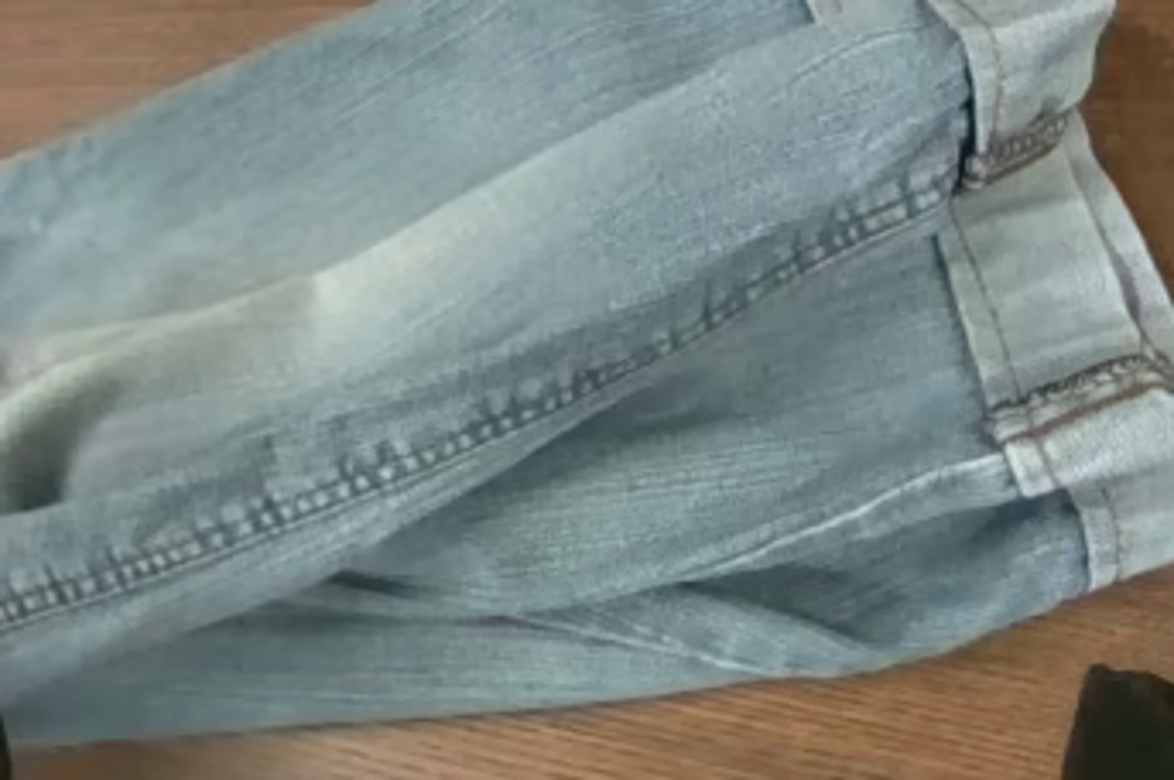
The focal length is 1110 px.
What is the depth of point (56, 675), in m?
0.269
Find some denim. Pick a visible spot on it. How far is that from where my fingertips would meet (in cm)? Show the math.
Where the fingertips would meet: pixel (558, 718), depth ≈ 9.5 cm
Denim: pixel (566, 354), depth ≈ 25.1 cm
Forward = object depth - fingertip depth = 25.1 - 9.5 = 15.6 cm
Right of the fingertips ≈ 0.1 cm
Down from the fingertips ≈ -2.5 cm
Distance = √(forward² + right² + down²) = √(15.6² + 0.1² + (-2.5)²) = 15.8 cm
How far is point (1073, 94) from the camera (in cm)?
24.7
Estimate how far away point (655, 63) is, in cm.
28.4
